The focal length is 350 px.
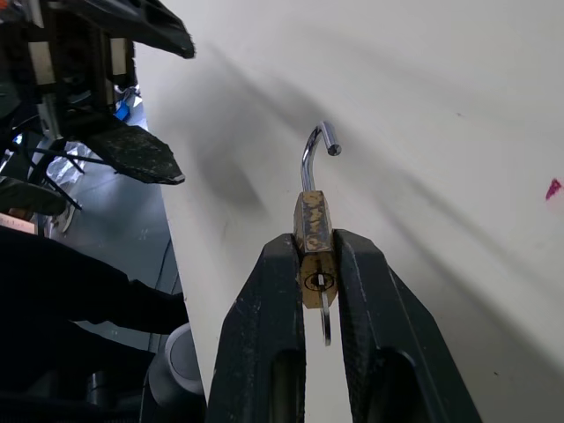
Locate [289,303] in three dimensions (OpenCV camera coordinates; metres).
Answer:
(0.002, 0.018, 0.067)

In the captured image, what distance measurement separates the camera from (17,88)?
0.153 meters

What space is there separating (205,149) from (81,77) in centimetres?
10.1

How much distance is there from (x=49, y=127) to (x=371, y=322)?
0.586ft

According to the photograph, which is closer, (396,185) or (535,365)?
(535,365)

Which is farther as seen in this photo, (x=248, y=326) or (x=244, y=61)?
(x=244, y=61)

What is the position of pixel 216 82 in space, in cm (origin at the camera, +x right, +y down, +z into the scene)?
(-5.1, -10.6, 28.4)

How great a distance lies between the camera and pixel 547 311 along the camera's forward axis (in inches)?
3.91

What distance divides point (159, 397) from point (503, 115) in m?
0.371

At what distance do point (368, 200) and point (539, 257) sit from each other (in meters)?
0.065

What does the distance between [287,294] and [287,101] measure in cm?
17.1

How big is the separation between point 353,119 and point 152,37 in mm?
100

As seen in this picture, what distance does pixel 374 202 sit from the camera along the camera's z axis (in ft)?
0.495

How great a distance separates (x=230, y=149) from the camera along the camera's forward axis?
235mm

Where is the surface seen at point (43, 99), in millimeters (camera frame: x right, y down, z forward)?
(-107, -52, 157)

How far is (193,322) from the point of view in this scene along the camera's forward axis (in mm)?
193

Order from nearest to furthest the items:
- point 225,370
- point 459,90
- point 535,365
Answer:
point 225,370, point 535,365, point 459,90

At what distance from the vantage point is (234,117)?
247 millimetres

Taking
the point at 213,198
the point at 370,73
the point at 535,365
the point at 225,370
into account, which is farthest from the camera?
the point at 213,198

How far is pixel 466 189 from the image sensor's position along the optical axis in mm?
128

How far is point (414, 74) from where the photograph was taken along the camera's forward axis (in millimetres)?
163

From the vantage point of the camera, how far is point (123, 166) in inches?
6.31

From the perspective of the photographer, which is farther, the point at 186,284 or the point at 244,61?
the point at 244,61
